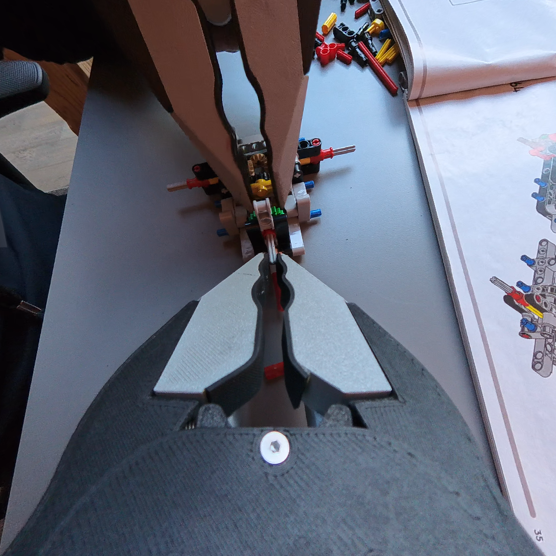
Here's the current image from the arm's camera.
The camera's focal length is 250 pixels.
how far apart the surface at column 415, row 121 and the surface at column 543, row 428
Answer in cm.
Close to 19.4 cm.
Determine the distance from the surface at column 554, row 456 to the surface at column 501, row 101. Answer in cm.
Around 21.2 cm, point to point.
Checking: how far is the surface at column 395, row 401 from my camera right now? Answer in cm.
It's 6.3 cm away.
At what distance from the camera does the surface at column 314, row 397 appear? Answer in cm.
About 6.9 cm from the camera.
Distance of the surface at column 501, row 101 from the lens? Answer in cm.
Roughly 17.2 cm from the viewpoint.
